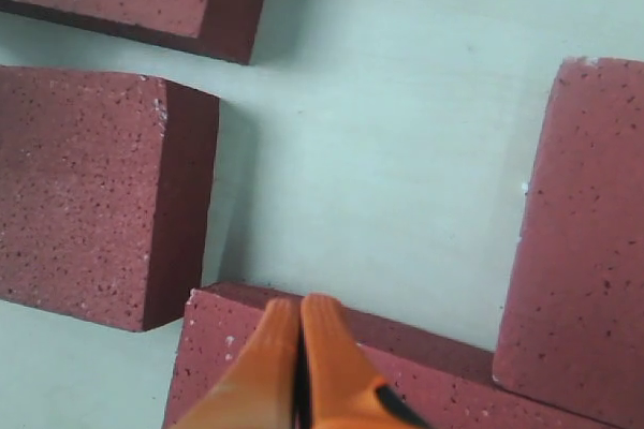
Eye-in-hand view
(1) Give the along-axis distance from the fingertip plane to the brick at <88, 165>.
Solution: Along the gripper's pointing direction, the brick at <88, 165> lies ahead of the fingertips by 14.1 centimetres.
(2) Relative to the gripper, how far over to the left or right is the brick at <88, 165>?
Solution: I need to move sideways to line up with the brick at <88, 165>, and the move is 10.1 centimetres to the left.
